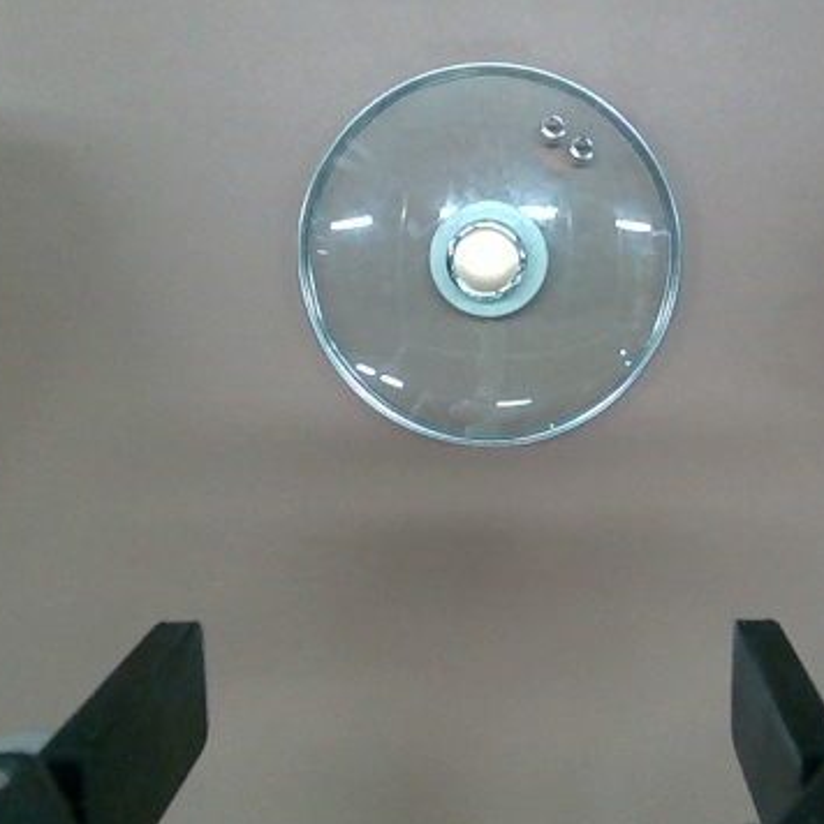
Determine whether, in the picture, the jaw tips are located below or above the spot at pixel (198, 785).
above
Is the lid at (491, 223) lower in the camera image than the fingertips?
no
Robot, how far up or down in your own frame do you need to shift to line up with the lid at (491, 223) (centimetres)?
up: 7.6
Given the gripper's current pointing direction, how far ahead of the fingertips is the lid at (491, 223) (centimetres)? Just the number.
36.1
